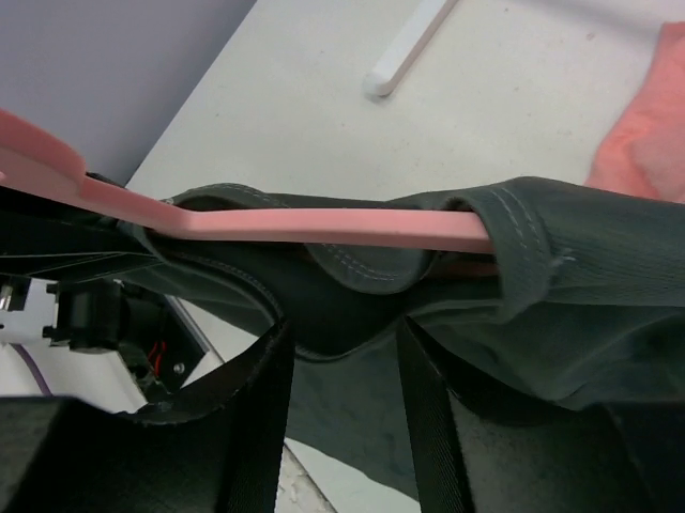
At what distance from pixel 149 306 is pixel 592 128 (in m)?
0.55

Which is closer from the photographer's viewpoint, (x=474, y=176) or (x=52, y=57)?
(x=474, y=176)

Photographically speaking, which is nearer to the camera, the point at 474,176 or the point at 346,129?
the point at 474,176

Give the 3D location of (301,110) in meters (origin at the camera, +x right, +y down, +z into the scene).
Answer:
(-0.067, -0.205, 0.563)

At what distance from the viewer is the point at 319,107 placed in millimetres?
551

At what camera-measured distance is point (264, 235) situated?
0.13 meters

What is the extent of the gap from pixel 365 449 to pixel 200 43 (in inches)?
25.84

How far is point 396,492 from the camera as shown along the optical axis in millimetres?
408

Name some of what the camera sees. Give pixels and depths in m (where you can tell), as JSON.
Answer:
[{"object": "hanger", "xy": [321, 227]}, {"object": "t-shirt", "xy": [578, 267], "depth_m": 0.124}]

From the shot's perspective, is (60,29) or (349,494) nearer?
(349,494)

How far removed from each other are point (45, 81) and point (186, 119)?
186 mm

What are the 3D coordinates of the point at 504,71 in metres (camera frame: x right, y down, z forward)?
(0.167, -0.208, 0.452)

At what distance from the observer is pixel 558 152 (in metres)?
0.41

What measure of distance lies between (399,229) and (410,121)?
40.1cm

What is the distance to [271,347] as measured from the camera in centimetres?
11.2

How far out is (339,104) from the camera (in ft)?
1.76

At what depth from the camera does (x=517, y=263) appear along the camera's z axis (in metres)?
0.12

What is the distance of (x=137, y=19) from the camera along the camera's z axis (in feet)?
1.97
